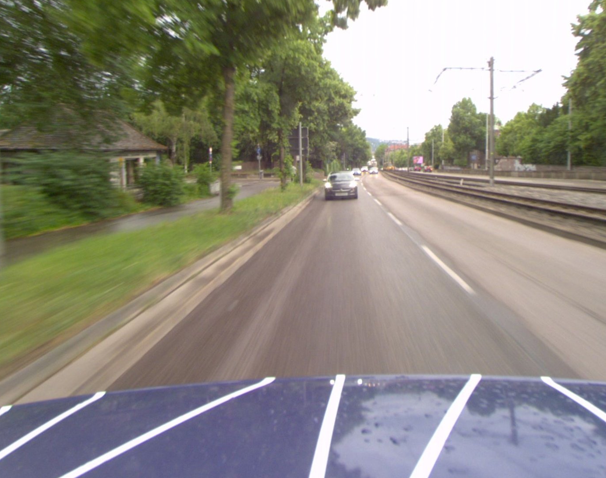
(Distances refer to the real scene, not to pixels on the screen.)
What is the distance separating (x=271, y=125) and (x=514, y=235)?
1407cm

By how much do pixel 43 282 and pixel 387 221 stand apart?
9.34m

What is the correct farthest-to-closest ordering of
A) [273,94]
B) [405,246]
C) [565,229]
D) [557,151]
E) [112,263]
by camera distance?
[557,151] > [273,94] > [565,229] > [405,246] > [112,263]

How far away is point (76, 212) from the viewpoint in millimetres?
12104

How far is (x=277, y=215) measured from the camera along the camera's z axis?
1243 cm

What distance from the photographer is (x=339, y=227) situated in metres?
11.7

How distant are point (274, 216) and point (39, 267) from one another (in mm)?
6689

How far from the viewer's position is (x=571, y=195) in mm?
16655

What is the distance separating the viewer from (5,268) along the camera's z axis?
605 cm

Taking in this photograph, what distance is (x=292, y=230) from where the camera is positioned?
452 inches

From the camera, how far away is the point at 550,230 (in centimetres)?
913

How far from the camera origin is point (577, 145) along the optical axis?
32719 mm

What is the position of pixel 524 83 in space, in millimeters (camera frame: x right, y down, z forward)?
(14542, -10089, 23658)

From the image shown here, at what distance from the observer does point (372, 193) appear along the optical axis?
2624 centimetres

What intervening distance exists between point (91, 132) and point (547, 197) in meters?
19.5

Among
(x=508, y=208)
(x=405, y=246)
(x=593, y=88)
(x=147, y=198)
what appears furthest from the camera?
(x=593, y=88)

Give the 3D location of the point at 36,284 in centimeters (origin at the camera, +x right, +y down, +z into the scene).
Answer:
(-336, 53, 566)

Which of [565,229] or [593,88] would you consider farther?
[593,88]

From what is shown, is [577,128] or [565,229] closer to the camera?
[565,229]

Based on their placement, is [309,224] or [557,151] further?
[557,151]

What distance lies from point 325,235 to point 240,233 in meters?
2.35

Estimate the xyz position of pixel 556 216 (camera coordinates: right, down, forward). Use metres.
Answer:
(7.93, -0.67, 11.81)

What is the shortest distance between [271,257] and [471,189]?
20733 millimetres
